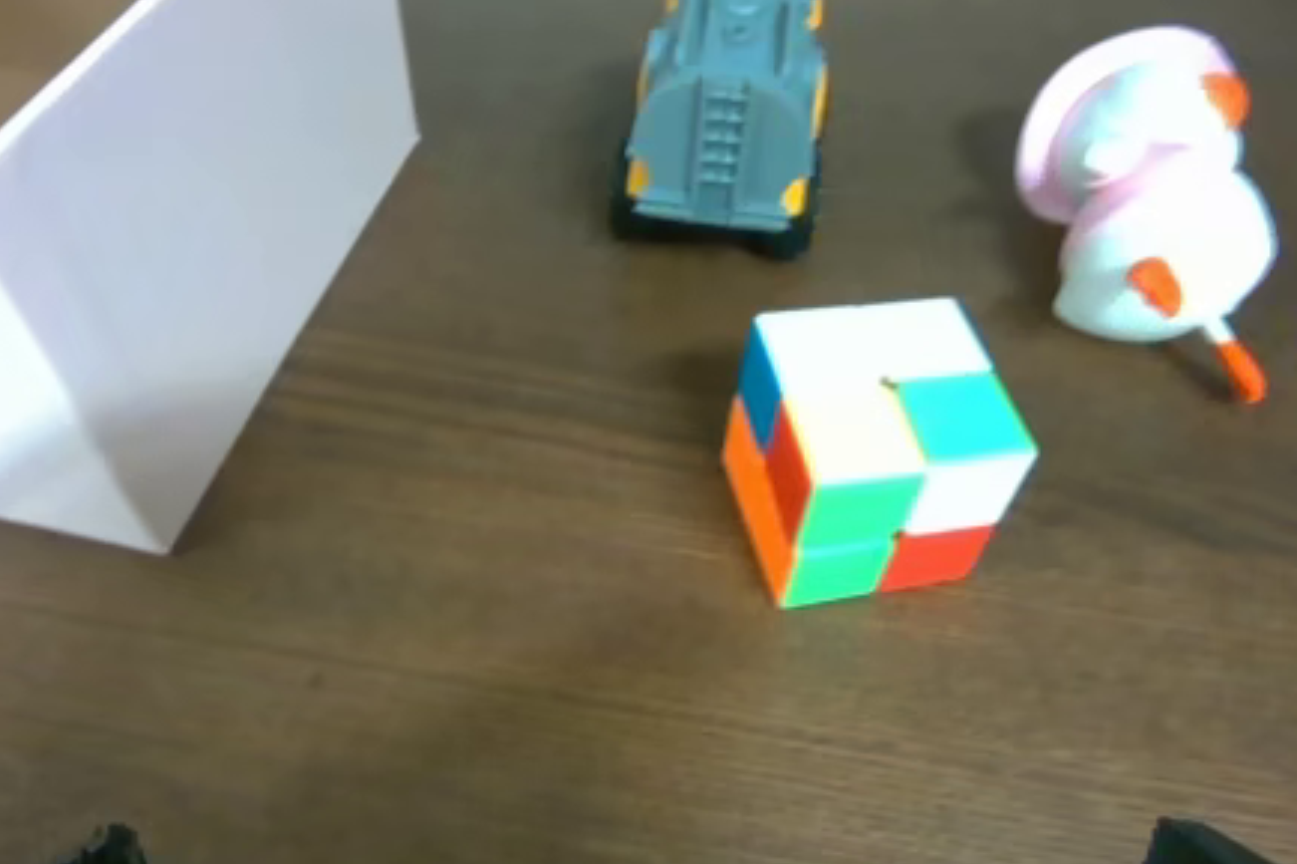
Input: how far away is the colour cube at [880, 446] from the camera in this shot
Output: 20.2 cm
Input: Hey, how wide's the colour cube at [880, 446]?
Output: 7.0 cm
